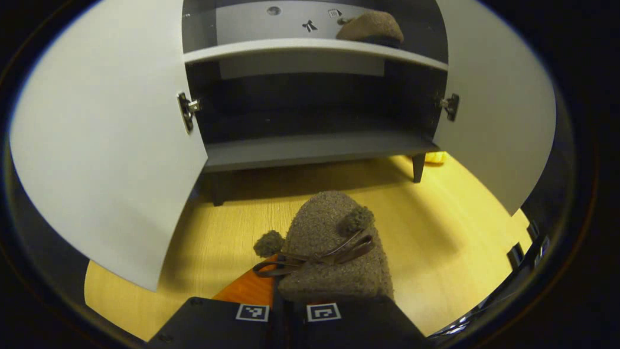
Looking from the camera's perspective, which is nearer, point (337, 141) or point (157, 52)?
point (157, 52)

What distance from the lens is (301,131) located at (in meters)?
0.365

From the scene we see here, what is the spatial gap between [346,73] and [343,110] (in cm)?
13.6

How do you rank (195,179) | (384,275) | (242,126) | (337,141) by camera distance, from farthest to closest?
1. (242,126)
2. (337,141)
3. (195,179)
4. (384,275)

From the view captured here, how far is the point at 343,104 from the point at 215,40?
1.425 feet

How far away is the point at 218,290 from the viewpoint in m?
0.212

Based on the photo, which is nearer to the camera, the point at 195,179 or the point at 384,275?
the point at 384,275

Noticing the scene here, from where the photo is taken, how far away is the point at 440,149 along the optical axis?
0.319m

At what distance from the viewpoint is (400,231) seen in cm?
30.2

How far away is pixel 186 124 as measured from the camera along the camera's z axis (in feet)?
0.698

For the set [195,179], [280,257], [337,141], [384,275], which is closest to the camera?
[384,275]

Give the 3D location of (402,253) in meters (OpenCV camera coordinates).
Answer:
(0.158, 0.149, 0.265)

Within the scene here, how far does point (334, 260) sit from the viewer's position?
0.324 ft

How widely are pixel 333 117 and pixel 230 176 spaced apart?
30.5cm

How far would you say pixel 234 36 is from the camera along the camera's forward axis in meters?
0.345

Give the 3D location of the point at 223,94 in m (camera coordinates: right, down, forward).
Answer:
(-0.238, -0.255, 0.446)

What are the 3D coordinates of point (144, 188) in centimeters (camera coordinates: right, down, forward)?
(-15.5, 1.7, 12.8)

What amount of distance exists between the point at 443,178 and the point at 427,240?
0.234 meters

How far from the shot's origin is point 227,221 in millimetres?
330

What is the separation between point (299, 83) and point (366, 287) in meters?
0.535

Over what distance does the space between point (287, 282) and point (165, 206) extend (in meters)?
0.164

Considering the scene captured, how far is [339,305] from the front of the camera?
72mm

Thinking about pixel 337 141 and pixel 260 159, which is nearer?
pixel 260 159
